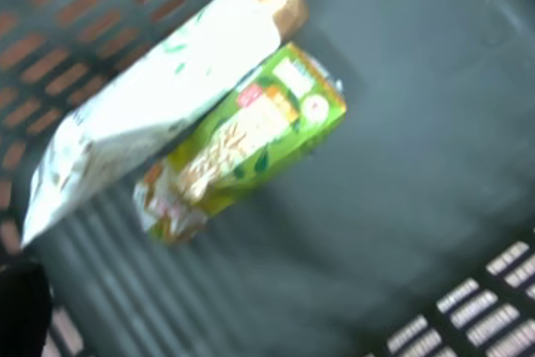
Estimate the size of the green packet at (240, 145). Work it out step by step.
True size ≈ 14.0 cm
Opposite edges: (146, 228), (325, 72)
Apparent size = √((325 − 146)² + (228 − 72)²) = 237 px
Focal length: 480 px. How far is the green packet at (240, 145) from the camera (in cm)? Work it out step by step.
Depth = focal length × true size ÷ apparent size = 480 × 14.0 ÷ 237 = 28.4 cm
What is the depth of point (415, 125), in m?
0.316
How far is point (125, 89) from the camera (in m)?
0.276
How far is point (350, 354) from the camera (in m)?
0.289
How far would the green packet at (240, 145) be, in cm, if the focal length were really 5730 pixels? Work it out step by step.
Depth = focal length × true size ÷ apparent size = 5730 × 14.0 ÷ 237 = 338.5 cm
